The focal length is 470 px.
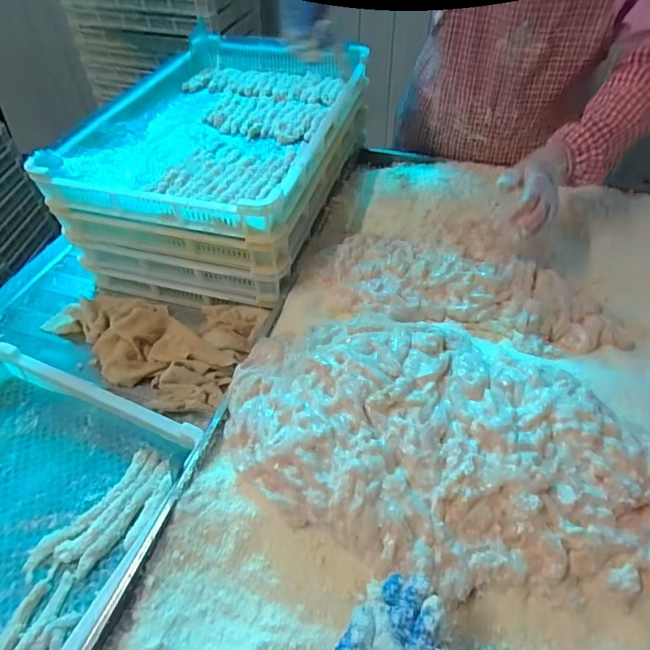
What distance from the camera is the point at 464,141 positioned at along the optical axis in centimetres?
94.1

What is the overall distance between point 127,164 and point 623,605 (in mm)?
858

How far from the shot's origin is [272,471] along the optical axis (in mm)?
499

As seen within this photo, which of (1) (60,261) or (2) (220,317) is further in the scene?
(1) (60,261)

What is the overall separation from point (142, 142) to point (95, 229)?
182 millimetres

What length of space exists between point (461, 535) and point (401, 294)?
329 mm

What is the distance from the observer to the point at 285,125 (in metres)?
0.84

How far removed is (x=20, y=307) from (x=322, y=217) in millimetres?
558

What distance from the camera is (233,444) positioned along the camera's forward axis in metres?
0.55

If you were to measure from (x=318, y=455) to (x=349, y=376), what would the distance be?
0.308 feet

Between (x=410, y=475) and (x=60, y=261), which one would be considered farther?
(x=60, y=261)

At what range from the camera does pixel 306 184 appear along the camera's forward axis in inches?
28.92

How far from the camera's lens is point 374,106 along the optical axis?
202.1 centimetres

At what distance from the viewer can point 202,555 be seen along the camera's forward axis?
495mm

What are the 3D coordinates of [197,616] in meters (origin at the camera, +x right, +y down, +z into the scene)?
(-0.126, 0.288, 0.466)

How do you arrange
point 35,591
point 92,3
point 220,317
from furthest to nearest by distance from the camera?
1. point 92,3
2. point 220,317
3. point 35,591

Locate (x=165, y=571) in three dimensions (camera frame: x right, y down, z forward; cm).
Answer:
(-16.3, 25.2, 48.2)

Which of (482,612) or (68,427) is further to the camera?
(68,427)

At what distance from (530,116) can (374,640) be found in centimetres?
88.0

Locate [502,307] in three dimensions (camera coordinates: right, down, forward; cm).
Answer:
(24.3, -2.4, 64.4)

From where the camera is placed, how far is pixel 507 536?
17.81 inches

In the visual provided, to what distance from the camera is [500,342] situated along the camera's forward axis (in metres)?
0.62

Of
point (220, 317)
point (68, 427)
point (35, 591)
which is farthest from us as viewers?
point (220, 317)
